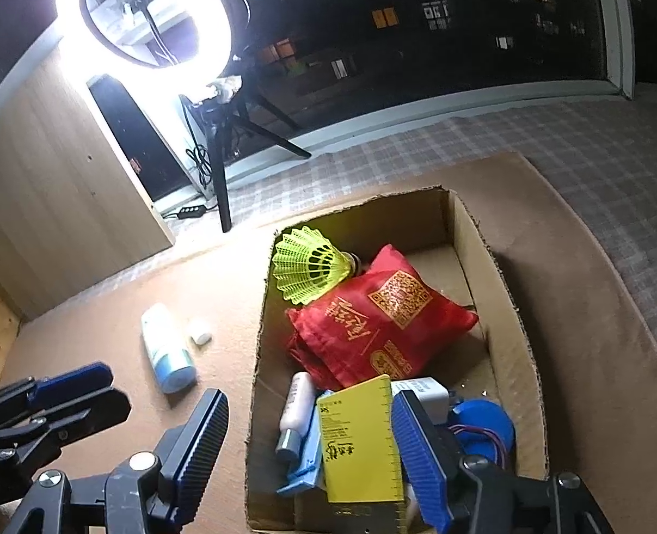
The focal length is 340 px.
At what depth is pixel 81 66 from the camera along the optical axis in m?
0.350

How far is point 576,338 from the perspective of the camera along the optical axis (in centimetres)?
20.9

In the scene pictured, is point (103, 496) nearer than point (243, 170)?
Yes

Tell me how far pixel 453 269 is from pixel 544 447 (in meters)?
0.183

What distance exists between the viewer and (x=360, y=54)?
0.578 m

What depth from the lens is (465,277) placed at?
10.95 inches

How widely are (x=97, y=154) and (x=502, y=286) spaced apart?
54.8 centimetres

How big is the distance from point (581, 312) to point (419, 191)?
175 millimetres

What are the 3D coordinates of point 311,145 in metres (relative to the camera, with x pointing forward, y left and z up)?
(0.553, 0.026, 0.211)

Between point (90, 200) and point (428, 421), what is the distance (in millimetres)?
583

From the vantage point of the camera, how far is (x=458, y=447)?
3.07 inches

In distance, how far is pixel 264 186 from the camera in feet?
1.744

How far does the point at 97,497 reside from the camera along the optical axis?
5.2cm

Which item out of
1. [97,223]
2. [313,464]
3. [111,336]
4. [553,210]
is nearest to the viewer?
[313,464]

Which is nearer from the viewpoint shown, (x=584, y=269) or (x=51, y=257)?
(x=584, y=269)

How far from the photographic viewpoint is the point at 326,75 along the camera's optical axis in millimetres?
609

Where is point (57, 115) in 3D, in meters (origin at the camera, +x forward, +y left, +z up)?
(0.364, 0.419, 0.262)

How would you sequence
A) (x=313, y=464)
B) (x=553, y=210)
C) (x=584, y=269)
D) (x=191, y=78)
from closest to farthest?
(x=313, y=464)
(x=584, y=269)
(x=553, y=210)
(x=191, y=78)

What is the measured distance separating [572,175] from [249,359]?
436 millimetres

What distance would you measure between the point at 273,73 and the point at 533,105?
494 millimetres

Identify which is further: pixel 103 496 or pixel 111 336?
pixel 111 336

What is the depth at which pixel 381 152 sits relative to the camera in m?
0.485

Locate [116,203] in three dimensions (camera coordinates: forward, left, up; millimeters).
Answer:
(463, 339, 113)
